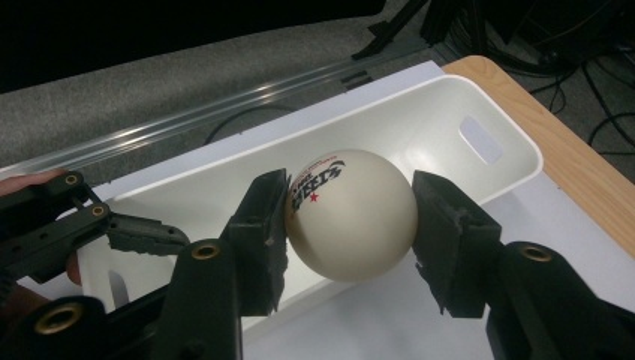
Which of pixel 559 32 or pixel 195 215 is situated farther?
pixel 559 32

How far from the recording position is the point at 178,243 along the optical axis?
17.1cm

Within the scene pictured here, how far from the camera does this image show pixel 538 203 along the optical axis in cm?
30.7

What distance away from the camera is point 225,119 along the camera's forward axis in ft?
3.894

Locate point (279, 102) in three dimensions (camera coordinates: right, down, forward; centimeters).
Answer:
(-14.2, -29.1, 123.4)

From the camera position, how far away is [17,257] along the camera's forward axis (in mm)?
142

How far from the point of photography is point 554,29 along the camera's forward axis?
3.737 feet

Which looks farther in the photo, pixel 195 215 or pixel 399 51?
pixel 399 51

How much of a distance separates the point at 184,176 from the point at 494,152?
30.1cm

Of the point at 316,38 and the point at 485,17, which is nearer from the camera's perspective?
the point at 485,17

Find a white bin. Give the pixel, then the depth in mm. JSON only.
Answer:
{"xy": [418, 119], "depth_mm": 282}

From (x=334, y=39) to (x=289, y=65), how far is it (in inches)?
9.75

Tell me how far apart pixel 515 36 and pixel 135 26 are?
148.8 centimetres

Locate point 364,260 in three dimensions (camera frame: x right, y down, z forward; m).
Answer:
(0.012, 0.021, 0.084)

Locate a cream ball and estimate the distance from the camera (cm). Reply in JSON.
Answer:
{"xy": [349, 215], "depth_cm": 8.2}

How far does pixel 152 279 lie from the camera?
223 mm

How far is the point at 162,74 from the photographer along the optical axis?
4.162ft

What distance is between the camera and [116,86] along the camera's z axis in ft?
4.037

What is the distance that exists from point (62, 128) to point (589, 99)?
6.449 feet
